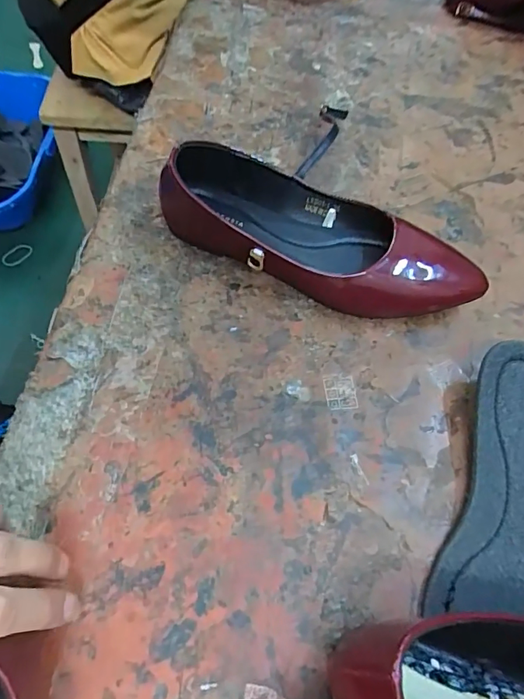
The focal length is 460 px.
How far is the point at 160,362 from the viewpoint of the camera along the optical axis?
31.4 cm

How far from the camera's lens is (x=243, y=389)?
1.013 feet

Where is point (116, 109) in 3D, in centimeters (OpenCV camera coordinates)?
(-23.7, -39.3, 75.7)

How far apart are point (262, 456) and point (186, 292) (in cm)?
13.3

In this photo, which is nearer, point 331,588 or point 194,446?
point 331,588

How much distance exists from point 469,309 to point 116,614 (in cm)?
30.4

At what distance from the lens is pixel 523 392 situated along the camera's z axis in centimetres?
28.8

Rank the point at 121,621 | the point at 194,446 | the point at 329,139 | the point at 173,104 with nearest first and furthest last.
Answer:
the point at 121,621 → the point at 194,446 → the point at 329,139 → the point at 173,104

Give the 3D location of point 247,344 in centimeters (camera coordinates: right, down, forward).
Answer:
(-1.0, -0.3, 32.4)

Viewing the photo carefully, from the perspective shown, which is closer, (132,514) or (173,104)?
(132,514)

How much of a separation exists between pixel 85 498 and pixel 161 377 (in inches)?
3.40

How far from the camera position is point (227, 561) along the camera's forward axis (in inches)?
10.21

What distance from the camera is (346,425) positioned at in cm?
30.0

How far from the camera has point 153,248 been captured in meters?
0.355

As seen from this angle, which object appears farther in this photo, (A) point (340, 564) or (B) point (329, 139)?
(B) point (329, 139)

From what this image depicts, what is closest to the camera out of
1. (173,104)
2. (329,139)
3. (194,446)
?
(194,446)

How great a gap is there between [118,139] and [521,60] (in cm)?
60.6

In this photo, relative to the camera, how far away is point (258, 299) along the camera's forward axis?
0.343 m

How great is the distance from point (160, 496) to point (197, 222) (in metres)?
0.194

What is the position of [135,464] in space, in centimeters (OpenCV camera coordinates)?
(-7.7, 7.0, 28.2)

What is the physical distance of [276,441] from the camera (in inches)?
11.50

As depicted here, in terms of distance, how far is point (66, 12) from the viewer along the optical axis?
0.635 m

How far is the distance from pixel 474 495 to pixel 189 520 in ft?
0.549
